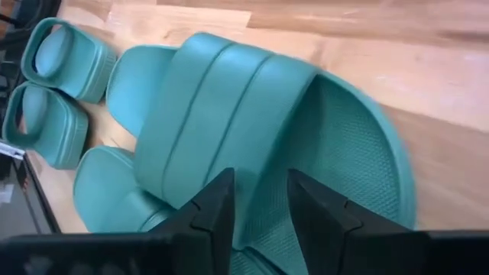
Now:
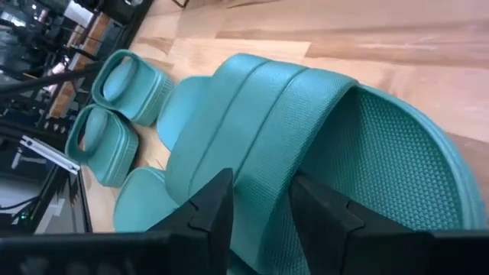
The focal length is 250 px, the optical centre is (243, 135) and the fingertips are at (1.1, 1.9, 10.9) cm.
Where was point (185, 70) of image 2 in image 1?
[128, 40]
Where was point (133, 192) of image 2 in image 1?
[91, 173]
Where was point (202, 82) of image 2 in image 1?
[150, 53]
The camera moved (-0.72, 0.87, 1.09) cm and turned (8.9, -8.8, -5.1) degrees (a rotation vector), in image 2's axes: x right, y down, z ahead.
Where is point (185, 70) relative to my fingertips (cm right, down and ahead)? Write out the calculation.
Same point in image 1: (128, 40)
Lens distortion: small
Corrected for the turn = (128, 40) rotated by (-8.9, 8.8, 5.1) degrees = (182, 79)
Disparity in y = 79 - 70 = 9 px, too small to triangulate
Depth: about 33.7 cm
Right of the camera = (x - centre x) * depth / focal length = (185 - 243) * 33.7 / 250 = -7.8 cm
Down from the camera = (y - centre y) * depth / focal length = (70 - 135) * 33.7 / 250 = -8.8 cm
From the fingertips = (right, down, depth) - fingertips = (-7.8, -8.8, 33.7) - (1.1, 1.9, 10.9) = (-8.9, -10.7, 22.8) cm
Would closing now pinch that exact spot? no
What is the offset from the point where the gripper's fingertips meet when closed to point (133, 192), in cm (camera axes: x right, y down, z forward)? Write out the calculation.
Same point in image 1: (91, 173)
Lens distortion: small
Corrected for the turn = (91, 173) rotated by (-8.9, 8.8, 5.1) degrees = (132, 198)
Disparity in y = 198 - 192 = 6 px, too small to triangulate
Depth: about 24.7 cm
Right of the camera = (x - centre x) * depth / focal length = (133 - 243) * 24.7 / 250 = -10.9 cm
Down from the camera = (y - centre y) * depth / focal length = (192 - 135) * 24.7 / 250 = 5.6 cm
From the fingertips = (right, down, depth) - fingertips = (-10.9, 5.6, 24.7) - (1.1, 1.9, 10.9) = (-12.0, 3.7, 13.8) cm
Would closing now pinch that exact spot? no
